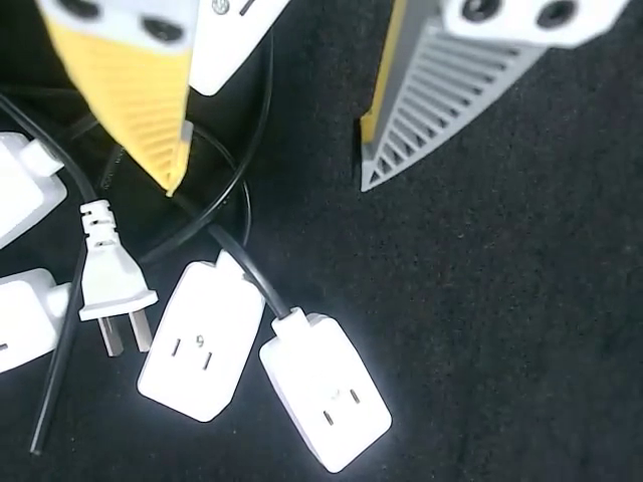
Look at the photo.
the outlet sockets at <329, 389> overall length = 5.4 centimeters
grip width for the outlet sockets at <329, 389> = 3.1 centimeters
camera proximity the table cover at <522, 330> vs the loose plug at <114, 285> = the loose plug
